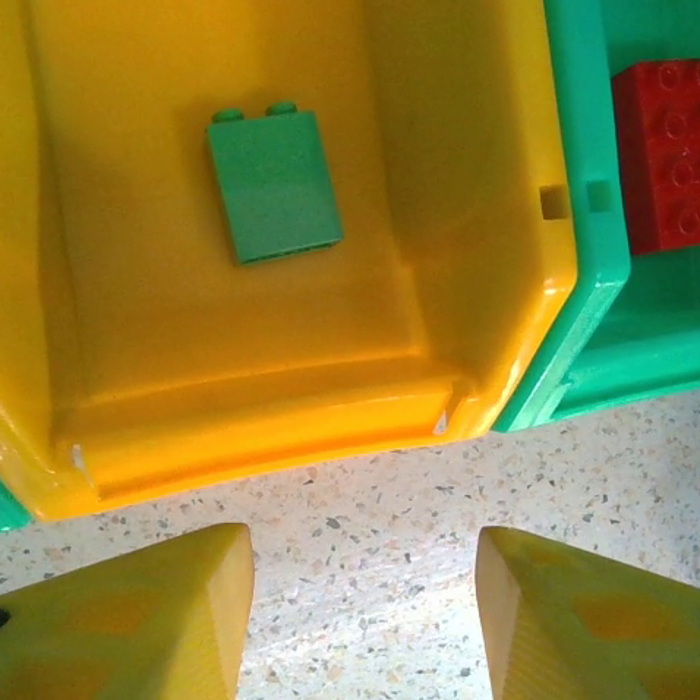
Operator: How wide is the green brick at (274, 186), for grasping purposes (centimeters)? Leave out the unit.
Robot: 3.1
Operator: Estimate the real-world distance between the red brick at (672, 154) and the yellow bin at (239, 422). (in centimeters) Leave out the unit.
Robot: 16.9
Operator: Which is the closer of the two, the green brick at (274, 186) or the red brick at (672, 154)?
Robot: green brick
